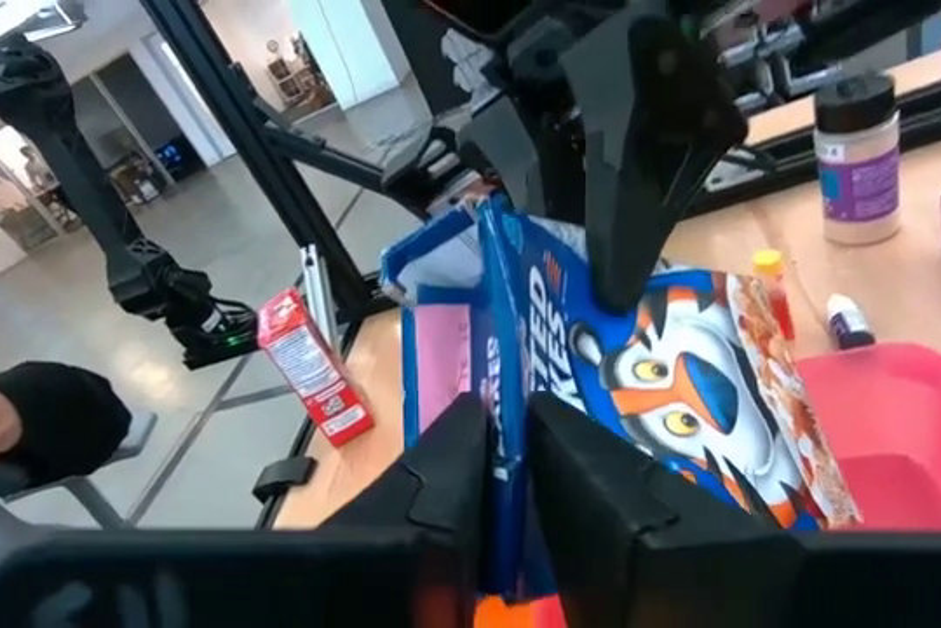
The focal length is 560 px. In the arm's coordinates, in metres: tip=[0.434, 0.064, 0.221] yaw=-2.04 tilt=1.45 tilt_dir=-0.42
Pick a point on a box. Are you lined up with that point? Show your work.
Box: at (497, 374)
Spot straight below the gripper: (503, 411)
Error right in the image ≈ 0.004 m
Error up in the image ≈ -0.008 m (as if seen from straight overhead; perspective puts the point's pixel above the landing spot)
Image right, in the arm's axes = (cos(yaw), sin(yaw)) = (cos(-2.04), sin(-2.04)) = (-0.452, -0.892)
Image up, in the arm's axes = (-sin(yaw), cos(yaw)) = (0.892, -0.452)
Move = error right * image right + error up * image up = 0.004 * (-0.452, -0.892) + (-0.008) * (0.892, -0.452) = (-0.009, 0.000) m
Goal = tip + move = (0.434, 0.064) + (-0.009, 0.000) = (0.425, 0.064) m
Length of the move = sqrt((-0.009)^2 + 0.000^2) = 0.009 m
Lined up (within 0.02 m)? 0.009 < 0.02, so yes
